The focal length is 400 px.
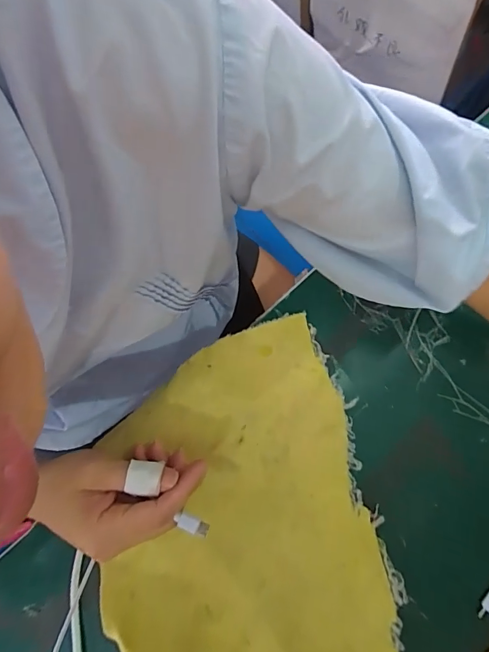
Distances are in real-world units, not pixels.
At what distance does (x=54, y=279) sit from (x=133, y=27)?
0.101 m

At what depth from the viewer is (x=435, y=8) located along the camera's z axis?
376mm

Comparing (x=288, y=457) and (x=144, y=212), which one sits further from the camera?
(x=288, y=457)

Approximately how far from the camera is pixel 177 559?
0.343m

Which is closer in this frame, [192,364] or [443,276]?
[443,276]

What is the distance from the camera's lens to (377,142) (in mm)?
178

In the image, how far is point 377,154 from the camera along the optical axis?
0.586 ft

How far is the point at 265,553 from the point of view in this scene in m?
0.327

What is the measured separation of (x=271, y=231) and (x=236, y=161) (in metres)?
0.402

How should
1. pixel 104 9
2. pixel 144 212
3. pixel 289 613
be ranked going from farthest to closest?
pixel 289 613 → pixel 144 212 → pixel 104 9

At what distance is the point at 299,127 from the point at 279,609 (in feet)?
1.078

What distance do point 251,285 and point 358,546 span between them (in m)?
0.318

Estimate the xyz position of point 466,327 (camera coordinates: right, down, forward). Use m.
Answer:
(0.191, 0.000, 0.327)

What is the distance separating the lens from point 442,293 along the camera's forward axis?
20.7 centimetres

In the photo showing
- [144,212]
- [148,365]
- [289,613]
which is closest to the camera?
[144,212]

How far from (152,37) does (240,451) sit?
11.42 inches

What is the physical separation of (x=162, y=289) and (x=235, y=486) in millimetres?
176

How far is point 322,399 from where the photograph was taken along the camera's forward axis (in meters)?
0.338

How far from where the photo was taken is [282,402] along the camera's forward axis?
0.345 m

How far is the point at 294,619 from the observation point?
31.3cm

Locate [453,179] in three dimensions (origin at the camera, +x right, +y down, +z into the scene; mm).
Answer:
(110, -77, 194)

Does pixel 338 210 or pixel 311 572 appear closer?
pixel 338 210

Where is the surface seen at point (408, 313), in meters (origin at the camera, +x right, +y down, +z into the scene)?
(0.144, -0.012, 0.337)
